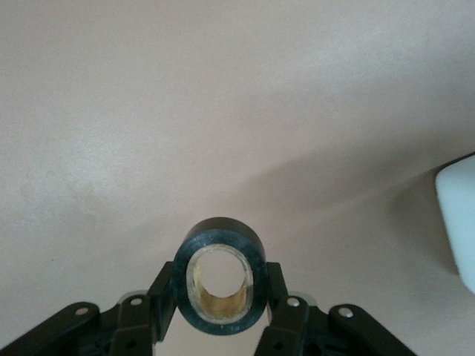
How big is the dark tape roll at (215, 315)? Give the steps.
Actual size ≈ 5.7 cm
Edges: (219, 217), (219, 334)
Size in pixels = 334 − 217 = 117 px
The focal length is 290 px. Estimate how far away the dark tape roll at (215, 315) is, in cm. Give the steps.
Depth = focal length × actual size / size in pixels = 290 × 5.7 / 117 = 14.1 cm
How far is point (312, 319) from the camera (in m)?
0.11
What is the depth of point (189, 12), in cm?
24.8
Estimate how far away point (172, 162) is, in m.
0.27
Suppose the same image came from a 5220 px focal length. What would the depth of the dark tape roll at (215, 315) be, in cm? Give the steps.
Depth = focal length × actual size / size in pixels = 5220 × 5.7 / 117 = 254.3 cm
